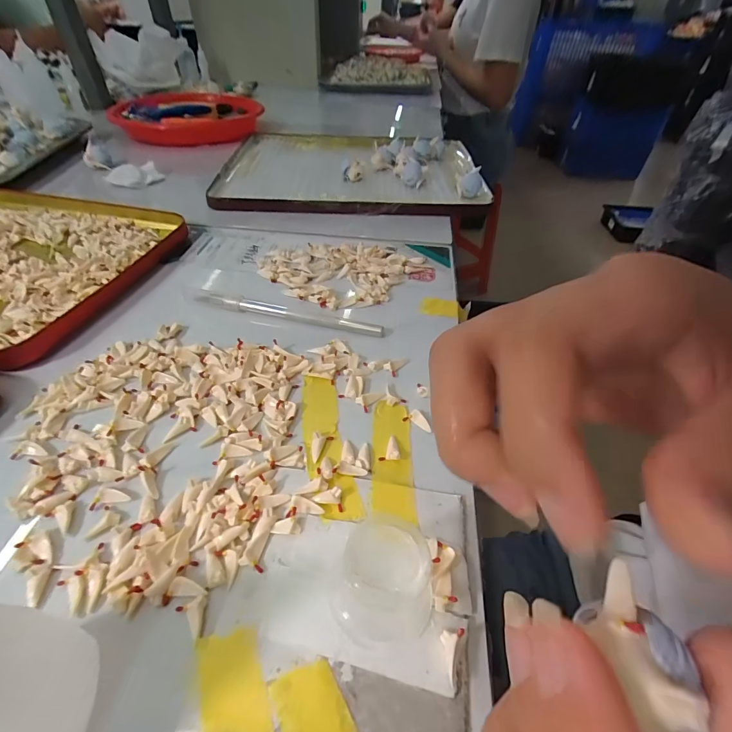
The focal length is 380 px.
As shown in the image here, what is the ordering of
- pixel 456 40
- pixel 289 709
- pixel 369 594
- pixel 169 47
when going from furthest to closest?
pixel 456 40, pixel 169 47, pixel 369 594, pixel 289 709

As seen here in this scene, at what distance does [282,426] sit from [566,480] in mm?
150

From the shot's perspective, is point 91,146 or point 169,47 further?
point 169,47

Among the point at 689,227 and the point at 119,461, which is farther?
the point at 689,227

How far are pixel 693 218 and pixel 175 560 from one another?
204.9cm

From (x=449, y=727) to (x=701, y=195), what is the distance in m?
2.03

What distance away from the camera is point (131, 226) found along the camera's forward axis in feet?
1.15

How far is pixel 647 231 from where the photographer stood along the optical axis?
175.9 centimetres

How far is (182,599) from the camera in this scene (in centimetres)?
14.5

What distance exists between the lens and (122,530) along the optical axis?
0.525 ft

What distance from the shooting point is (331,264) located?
0.31m

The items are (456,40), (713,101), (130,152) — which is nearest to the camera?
(130,152)

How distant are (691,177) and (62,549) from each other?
2.15 metres

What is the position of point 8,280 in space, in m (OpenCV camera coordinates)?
(-0.260, -0.062, 0.277)

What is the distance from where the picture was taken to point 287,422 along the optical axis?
0.664ft

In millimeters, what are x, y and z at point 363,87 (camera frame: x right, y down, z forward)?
(-6, -620, 848)

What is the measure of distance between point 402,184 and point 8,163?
446 mm

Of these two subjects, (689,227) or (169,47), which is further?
(689,227)

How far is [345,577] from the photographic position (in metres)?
0.15

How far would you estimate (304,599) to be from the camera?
0.467ft

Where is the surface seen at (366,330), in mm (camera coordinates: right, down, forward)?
(0, -24, 259)

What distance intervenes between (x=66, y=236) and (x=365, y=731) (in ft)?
1.37

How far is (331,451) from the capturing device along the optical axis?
0.637 feet
